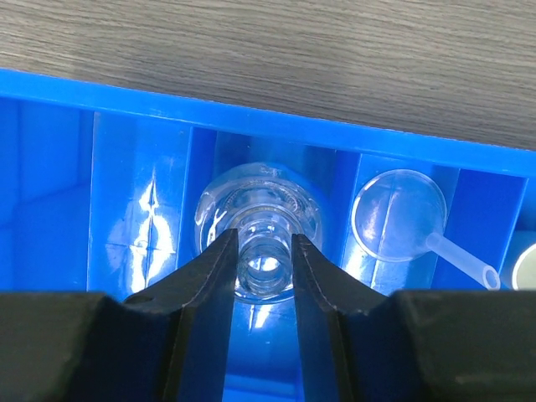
How much does the wrist need to advance for the fingertips to be even with the bottle located at (257, 198)?
A: 0.04 m
B: 0.01 m
C: 0.08 m
D: 0.02 m

D

Tell me how much farther the gripper must advance to line up with the blue bin located at (106, 167).
A: 0.08 m
B: 0.16 m

A

Relative to the TCP, is the blue bin located at (106, 167) off to the right?
A: No
B: Yes

A

